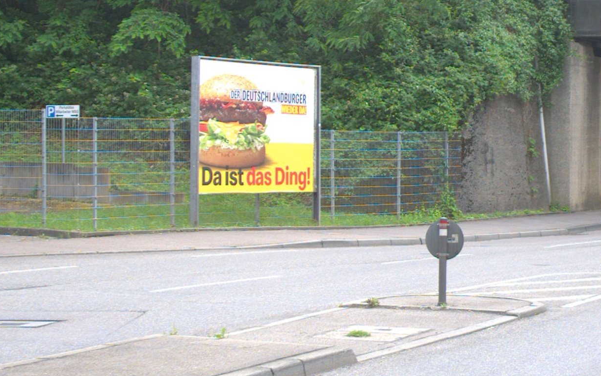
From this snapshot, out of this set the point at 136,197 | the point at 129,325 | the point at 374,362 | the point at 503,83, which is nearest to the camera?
the point at 374,362

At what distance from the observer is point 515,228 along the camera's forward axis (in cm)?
3664

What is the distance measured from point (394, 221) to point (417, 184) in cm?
210

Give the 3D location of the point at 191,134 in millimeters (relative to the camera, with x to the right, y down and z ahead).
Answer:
(-2582, -1252, 39781)

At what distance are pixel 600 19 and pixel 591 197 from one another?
182 inches

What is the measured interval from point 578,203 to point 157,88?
11541 mm

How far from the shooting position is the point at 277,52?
41.0 meters

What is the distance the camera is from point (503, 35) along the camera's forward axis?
41.3 metres

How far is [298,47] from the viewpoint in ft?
138

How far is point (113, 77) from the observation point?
4076 cm

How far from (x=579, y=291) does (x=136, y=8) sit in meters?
25.5

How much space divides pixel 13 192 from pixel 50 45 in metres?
4.08

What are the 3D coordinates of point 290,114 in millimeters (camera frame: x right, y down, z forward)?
(-211, -1468, 33999)

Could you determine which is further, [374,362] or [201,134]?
[201,134]

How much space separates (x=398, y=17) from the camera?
40.3 meters

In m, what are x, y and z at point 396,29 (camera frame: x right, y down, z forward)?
(2.30, -3.77, 40.14)

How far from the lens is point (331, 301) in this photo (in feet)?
61.3

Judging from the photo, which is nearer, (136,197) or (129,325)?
(129,325)

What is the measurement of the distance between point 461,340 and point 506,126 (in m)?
26.4

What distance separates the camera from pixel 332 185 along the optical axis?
35.1m

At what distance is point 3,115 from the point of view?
41493 millimetres

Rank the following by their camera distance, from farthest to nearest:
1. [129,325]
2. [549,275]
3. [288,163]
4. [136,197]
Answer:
[136,197] → [288,163] → [549,275] → [129,325]

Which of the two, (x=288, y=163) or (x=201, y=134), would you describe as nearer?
(x=288, y=163)
